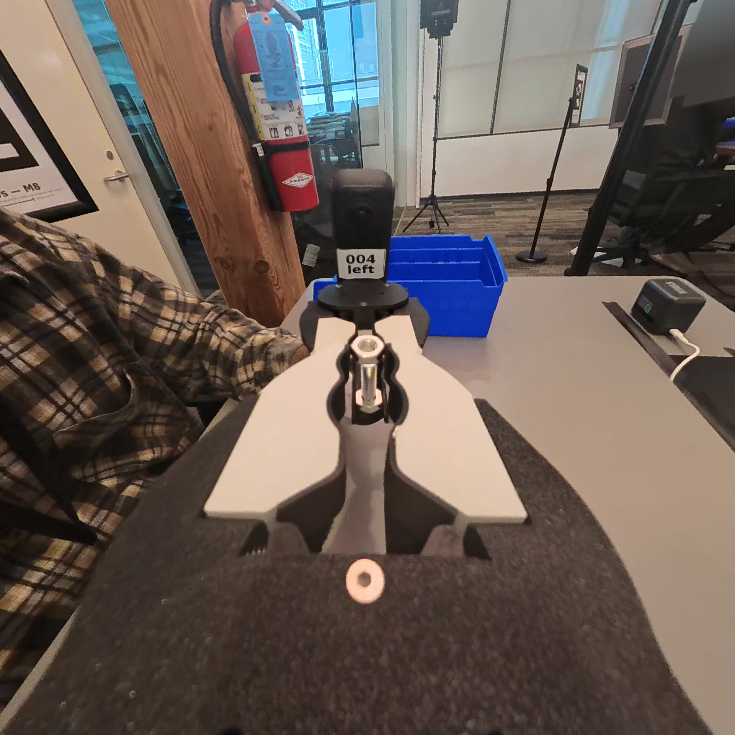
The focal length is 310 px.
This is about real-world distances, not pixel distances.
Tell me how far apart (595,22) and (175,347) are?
5565mm

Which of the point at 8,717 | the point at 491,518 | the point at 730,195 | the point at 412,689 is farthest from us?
the point at 730,195

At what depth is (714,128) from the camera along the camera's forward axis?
154.3 cm

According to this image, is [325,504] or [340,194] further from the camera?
[340,194]

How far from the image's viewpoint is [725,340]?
447 mm

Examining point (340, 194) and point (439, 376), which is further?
point (340, 194)

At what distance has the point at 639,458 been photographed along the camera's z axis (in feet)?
1.033

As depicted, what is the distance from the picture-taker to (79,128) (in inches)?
62.27

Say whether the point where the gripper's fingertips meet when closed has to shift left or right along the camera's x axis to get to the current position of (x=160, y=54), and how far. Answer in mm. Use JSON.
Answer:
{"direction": "left", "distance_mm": 366}

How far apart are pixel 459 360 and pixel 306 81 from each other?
508.6 centimetres

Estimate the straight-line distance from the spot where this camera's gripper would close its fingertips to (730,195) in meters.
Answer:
2.715

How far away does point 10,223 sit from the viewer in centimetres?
29.7

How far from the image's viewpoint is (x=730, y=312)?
50.0 cm

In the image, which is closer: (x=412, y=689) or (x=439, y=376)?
(x=412, y=689)

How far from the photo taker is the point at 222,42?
52.5cm

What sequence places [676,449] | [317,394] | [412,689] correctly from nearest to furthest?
[412,689] → [317,394] → [676,449]

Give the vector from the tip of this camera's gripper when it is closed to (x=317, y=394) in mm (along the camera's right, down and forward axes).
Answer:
(-15, 18, -49)

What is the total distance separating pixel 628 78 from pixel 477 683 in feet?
7.228

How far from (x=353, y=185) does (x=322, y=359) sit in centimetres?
14.9

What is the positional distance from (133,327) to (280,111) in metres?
0.512

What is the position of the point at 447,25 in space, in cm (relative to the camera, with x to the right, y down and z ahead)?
(64.0, -272.7, 246.1)

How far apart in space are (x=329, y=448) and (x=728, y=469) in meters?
0.427

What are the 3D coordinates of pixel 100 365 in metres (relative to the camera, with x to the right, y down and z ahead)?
(-0.287, -0.003, 0.333)

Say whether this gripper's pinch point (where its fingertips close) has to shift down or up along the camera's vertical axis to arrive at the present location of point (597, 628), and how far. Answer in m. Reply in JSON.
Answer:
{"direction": "down", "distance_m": 0.050}

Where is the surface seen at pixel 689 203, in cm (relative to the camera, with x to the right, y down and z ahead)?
(185.6, -94.4, 177.9)

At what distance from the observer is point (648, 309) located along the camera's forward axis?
477 millimetres

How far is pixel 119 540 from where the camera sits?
0.188 ft
